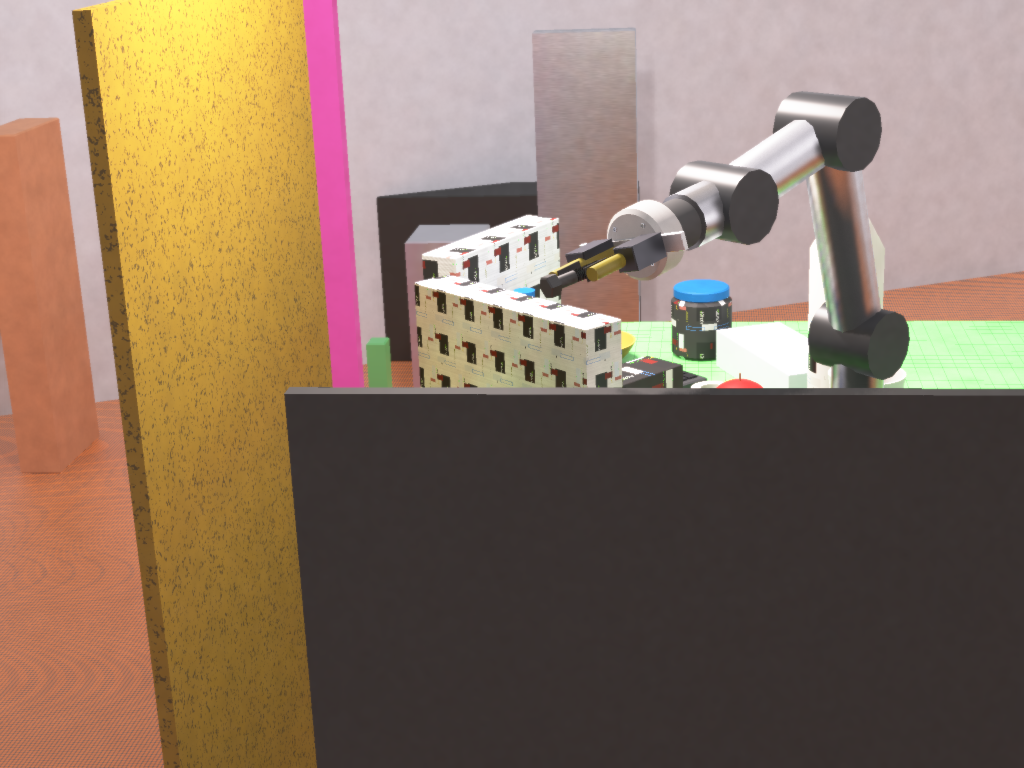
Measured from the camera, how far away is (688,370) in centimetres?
223.0

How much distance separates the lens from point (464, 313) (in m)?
1.854

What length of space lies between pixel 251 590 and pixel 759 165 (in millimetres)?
966

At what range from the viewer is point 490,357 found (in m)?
1.836

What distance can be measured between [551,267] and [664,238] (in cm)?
88.6

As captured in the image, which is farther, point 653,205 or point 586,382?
point 586,382

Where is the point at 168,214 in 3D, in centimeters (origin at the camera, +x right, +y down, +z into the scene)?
(-39.2, -19.3, 180.5)

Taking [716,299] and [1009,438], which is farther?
[716,299]

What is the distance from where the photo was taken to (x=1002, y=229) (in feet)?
19.396

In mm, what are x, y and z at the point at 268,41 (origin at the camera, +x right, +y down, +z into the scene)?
(-340, -478, 2208)

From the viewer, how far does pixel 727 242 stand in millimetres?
5525

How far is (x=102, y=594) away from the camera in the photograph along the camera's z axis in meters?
3.586

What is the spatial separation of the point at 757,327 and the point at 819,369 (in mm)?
318

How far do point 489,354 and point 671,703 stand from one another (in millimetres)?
482

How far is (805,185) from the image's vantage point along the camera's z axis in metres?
5.569

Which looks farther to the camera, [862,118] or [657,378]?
[657,378]

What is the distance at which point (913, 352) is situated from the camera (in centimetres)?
226.9

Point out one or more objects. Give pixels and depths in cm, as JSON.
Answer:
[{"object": "jar", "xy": [699, 318], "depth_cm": 224.3}]
